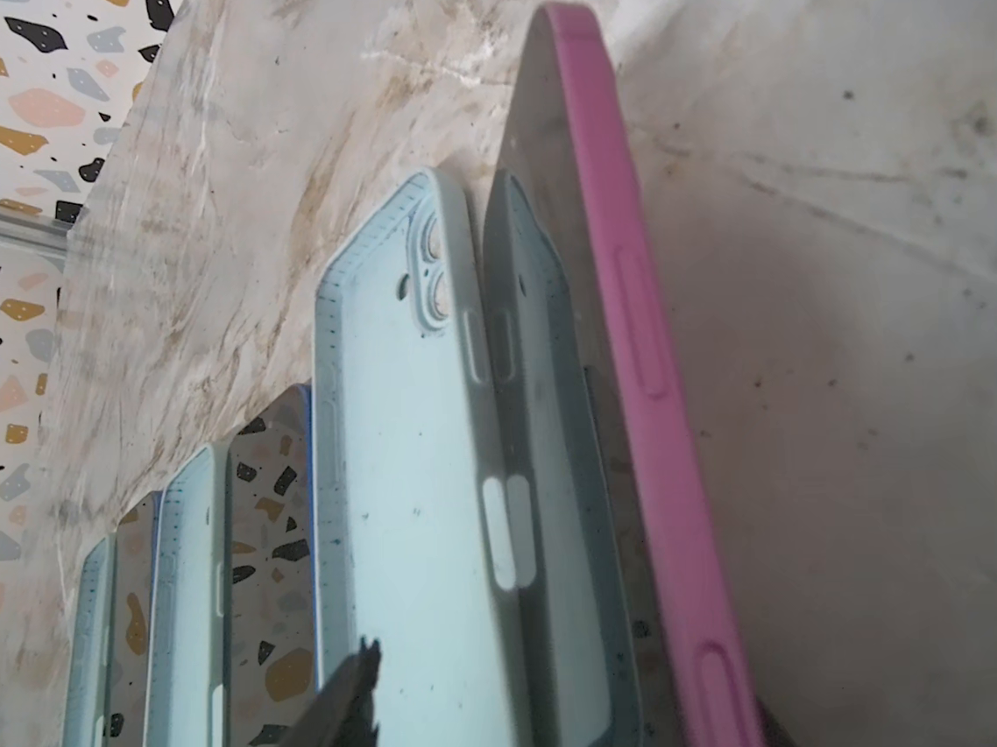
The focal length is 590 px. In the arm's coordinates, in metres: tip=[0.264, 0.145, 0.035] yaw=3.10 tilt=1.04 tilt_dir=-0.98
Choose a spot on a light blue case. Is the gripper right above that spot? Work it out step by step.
Light blue case: pixel (416, 506)
Spot straight below the gripper: (596, 667)
Error right in the image ~ -0.059 m
Error up in the image ~ 0.029 m
Image right, in the arm's axes = (cos(yaw), sin(yaw)) = (cos(3.10), sin(3.10)) = (-0.999, 0.042)
Image up, in the arm's axes = (-sin(yaw), cos(yaw)) = (-0.042, -0.999)
Move = error right * image right + error up * image up = -0.059 * (-0.999, 0.042) + 0.029 * (-0.042, -0.999) = (0.058, -0.031) m
New position = tip + move = (0.264, 0.145) + (0.058, -0.031) = (0.322, 0.114) m
Distance to move = sqrt(0.058**2 + (-0.031)**2) = 0.066 m
Lined up (within 0.02 m)? 0.066 >= 0.02, so no
